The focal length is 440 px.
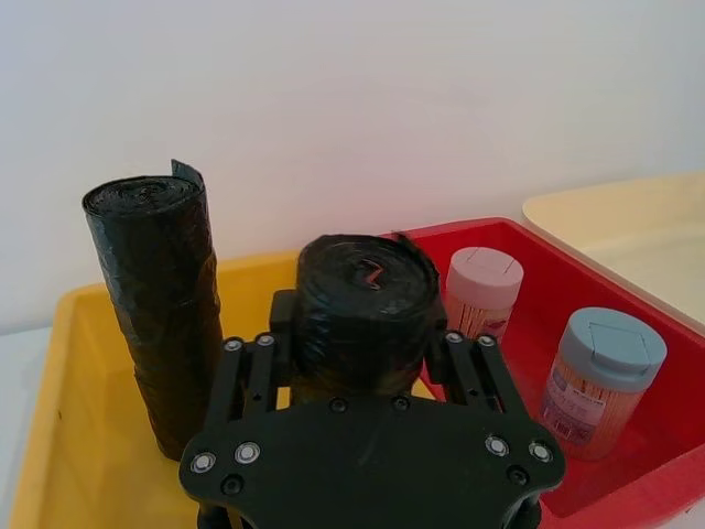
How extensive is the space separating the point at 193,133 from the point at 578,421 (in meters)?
0.332

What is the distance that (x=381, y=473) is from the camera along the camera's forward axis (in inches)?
3.79

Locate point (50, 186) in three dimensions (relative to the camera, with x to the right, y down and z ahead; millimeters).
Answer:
(-224, -61, 318)

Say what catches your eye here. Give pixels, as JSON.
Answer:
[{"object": "upright garbage bag", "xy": [362, 271]}]

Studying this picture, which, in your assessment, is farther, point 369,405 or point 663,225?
point 663,225

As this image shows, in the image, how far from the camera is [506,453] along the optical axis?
102 millimetres

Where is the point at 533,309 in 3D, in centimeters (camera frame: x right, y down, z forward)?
(15.4, 3.4, 36.9)

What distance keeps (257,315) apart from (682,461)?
0.265 m

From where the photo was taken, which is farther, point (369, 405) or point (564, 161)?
point (564, 161)

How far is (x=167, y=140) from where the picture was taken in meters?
0.333

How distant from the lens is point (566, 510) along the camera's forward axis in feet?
0.766

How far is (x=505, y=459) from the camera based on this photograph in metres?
0.100

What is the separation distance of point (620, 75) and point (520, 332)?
33.4 centimetres

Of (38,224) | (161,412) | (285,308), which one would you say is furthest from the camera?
(38,224)

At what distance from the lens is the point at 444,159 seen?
1.448 feet

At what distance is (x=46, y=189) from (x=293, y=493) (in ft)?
1.081

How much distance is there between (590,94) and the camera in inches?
18.73

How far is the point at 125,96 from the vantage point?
30.7 cm
